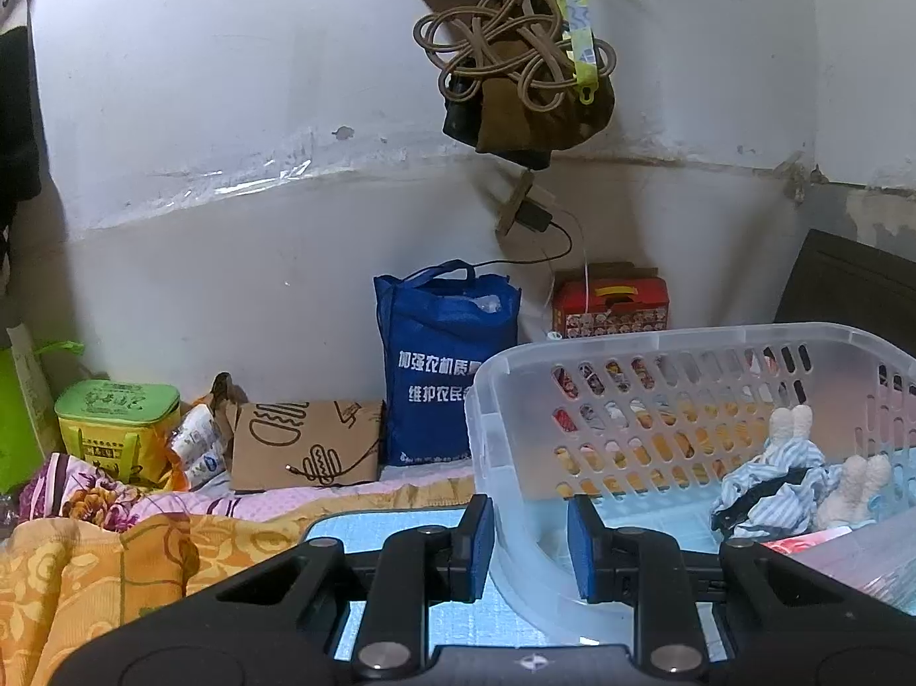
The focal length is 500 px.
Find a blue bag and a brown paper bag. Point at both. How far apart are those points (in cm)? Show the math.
Blue bag: at (438, 336), depth ≈ 85.9 cm
Brown paper bag: at (325, 443), depth ≈ 91.2 cm
Gap across the image ≈ 31.1 cm
Depth gap = 91.2 - 85.9 = 5.3 cm
Total distance = √(gap across the image² + depth gap²) = √(31.1² + 5.3²) = 31.5 cm
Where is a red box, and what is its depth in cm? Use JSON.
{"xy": [622, 306], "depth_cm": 106.9}
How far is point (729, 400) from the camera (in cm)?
31.6
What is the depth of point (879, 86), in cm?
81.7
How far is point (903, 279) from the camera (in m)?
0.894
